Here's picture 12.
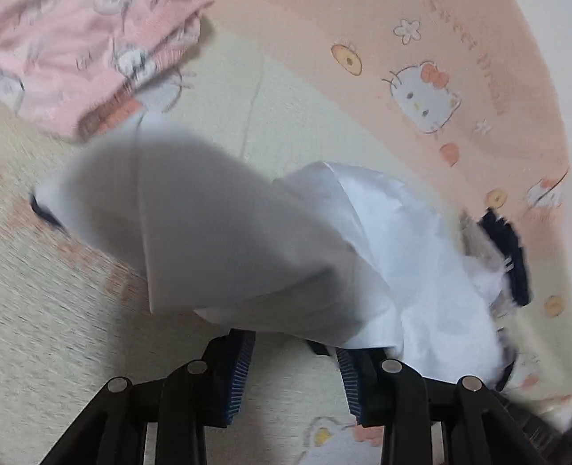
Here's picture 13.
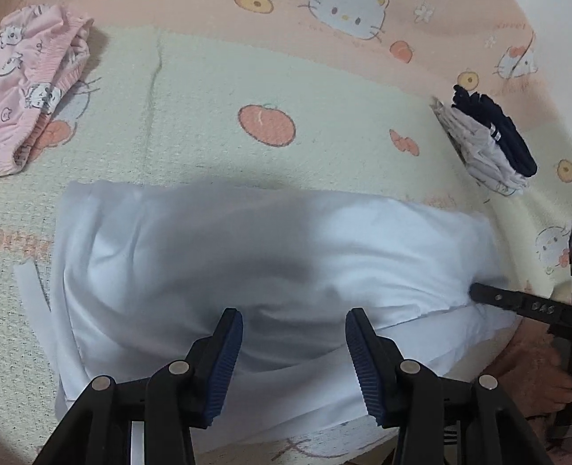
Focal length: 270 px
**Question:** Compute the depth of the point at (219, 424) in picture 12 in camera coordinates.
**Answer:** 6.2 centimeters

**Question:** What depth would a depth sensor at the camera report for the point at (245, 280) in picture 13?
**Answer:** 14.4 centimeters

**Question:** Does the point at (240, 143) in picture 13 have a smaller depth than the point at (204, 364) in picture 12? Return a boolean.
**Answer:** False

